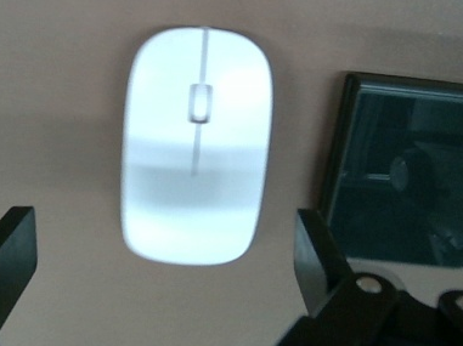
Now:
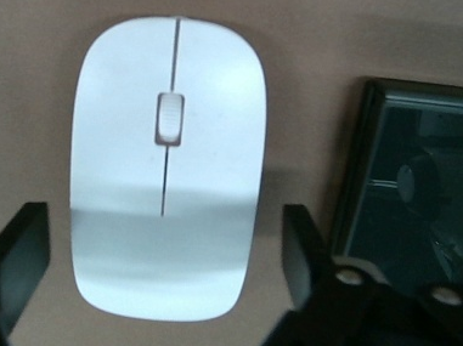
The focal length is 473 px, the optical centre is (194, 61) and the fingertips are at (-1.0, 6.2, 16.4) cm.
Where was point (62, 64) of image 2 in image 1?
[113, 64]
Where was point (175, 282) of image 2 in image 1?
[201, 228]
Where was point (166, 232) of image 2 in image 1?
[195, 189]
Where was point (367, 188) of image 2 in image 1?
[346, 158]
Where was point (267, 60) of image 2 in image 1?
[272, 59]
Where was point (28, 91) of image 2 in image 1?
[86, 84]
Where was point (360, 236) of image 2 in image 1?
[341, 200]
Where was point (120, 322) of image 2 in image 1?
[153, 265]
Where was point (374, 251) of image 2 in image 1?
[353, 209]
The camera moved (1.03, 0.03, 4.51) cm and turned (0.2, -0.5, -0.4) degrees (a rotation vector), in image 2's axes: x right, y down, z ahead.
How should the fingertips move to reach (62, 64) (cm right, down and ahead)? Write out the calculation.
In image 1: (113, 64)
Lens distortion: small
Corrected for the turn = (113, 64) rotated by (-0.2, 0.5, 0.4) degrees = (117, 65)
Shift in x = 117 - 62 = 55 px
Pixels from centre = 117 - 194 = -77 px
Depth = (focal length · move right - pixels from centre · move ahead) / shift = (473 · 1.03 - (-77) · 4.51) / 55 = (487.19 - (-347.27)) / 55 = 834.46 / 55 = 15.2 cm
Right of the camera = (x - centre x) · depth / focal length = (62 - 194) · 15.2 / 473 = -4.2 cm
Down from the camera = (y - centre y) · depth / focal length = (64 - 61) · 15.2 / 473 = 0.1 cm
From the fingertips = (right, down, depth) - fingertips = (-4.2, 0.1, 15.2) - (-1.0, 6.2, 16.4) = (-3.2, -6.1, -1.2) cm
If I closed now, would that point be between the fingertips? no
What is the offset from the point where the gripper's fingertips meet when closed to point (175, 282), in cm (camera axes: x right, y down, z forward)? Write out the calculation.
In image 1: (201, 228)
Lens distortion: small
Corrected for the turn = (201, 228) rotated by (-0.2, 0.5, 0.4) degrees = (204, 230)
Shift in y = 230 - 282 = -52 px
Pixels from centre = 230 - 61 = 169 px
Depth = (focal length · move down - pixels from centre · move ahead) / shift = (473 · 0.03 - 169 · 4.51) / (-52) = (14.19 - 762.19) / (-52) = -748 / (-52) = 14.4 cm
Right of the camera = (x - centre x) · depth / focal length = (175 - 194) · 14.4 / 473 = -0.6 cm
Down from the camera = (y - centre y) · depth / focal length = (282 - 61) · 14.4 / 473 = 6.7 cm
From the fingertips = (right, down, depth) - fingertips = (-0.6, 6.7, 14.4) - (-1.0, 6.2, 16.4) = (0.4, 0.5, -2.0) cm
If I closed now, would that point be between the fingertips? yes
